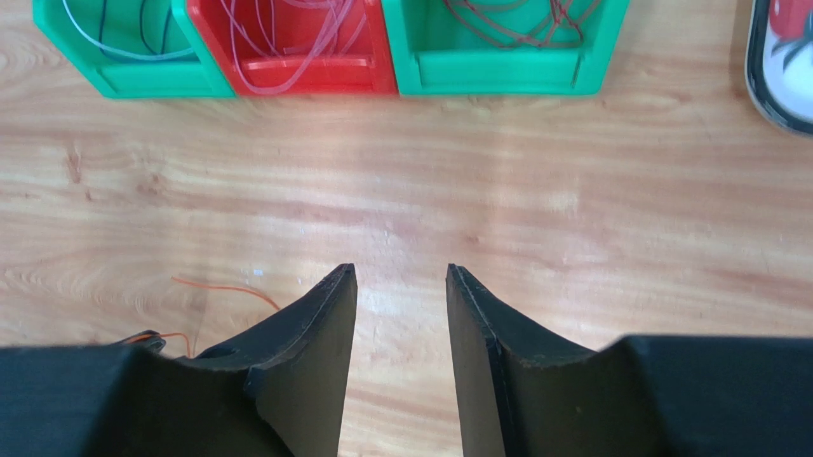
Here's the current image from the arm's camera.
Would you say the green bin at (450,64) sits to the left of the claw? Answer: no
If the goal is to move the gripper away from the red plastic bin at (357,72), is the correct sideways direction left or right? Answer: right
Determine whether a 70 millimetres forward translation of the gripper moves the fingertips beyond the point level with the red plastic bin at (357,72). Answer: no
